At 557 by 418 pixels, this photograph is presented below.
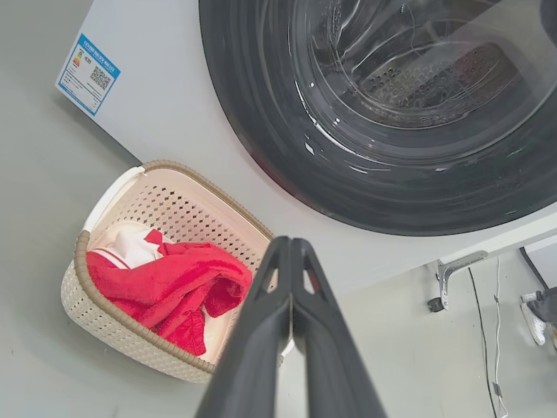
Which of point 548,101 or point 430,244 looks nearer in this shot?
point 548,101

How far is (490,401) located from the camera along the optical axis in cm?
119.6

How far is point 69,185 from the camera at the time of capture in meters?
0.494

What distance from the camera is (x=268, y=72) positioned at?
1.270 feet

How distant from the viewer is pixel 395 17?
37.8cm

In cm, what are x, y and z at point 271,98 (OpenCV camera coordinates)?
(-0.8, -12.7, 39.8)

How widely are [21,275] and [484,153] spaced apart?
0.549m

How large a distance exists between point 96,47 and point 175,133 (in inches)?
5.81

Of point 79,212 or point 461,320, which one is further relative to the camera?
point 461,320

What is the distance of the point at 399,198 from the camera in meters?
0.422

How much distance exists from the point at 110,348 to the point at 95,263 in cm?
12.5

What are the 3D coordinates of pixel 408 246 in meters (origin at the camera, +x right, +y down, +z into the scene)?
(0.194, 0.057, 0.516)

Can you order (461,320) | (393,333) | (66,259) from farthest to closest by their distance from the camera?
(461,320) → (393,333) → (66,259)

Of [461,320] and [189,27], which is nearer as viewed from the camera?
[189,27]

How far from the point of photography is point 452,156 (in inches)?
16.12

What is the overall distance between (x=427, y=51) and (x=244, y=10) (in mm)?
214

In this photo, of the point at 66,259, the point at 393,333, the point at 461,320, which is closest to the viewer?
the point at 66,259

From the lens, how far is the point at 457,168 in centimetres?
40.2

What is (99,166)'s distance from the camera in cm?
53.7

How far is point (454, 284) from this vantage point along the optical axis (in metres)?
1.460

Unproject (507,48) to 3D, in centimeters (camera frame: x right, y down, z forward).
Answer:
(24.8, -17.3, 35.1)

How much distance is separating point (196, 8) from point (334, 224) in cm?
34.1

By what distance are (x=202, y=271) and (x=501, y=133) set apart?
1.252 ft
